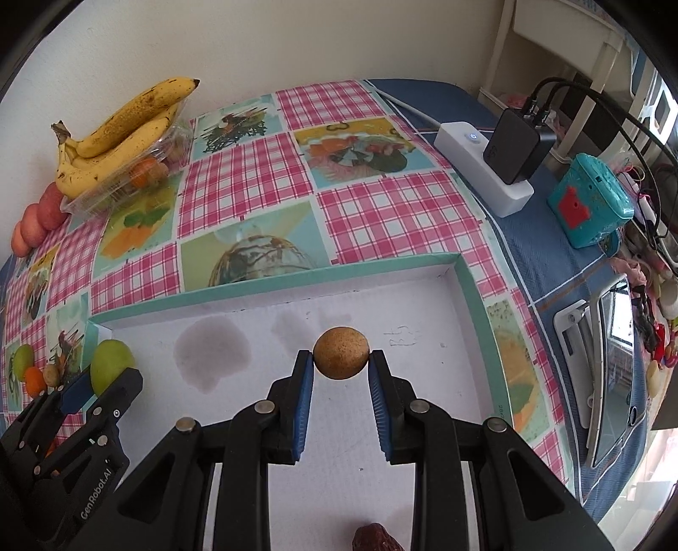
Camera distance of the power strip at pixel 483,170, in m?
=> Its depth is about 0.193 m.
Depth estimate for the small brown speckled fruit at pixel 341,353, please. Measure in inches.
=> That's 4.5 in.
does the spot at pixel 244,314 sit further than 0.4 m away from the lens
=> No.
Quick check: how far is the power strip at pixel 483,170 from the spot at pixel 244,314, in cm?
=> 23.5 cm
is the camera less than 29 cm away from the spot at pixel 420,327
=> Yes.
